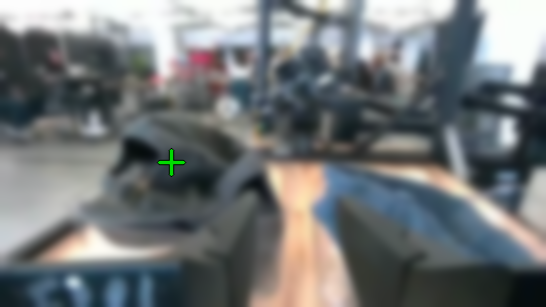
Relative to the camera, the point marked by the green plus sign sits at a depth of 0.24 m.
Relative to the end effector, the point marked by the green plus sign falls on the left.
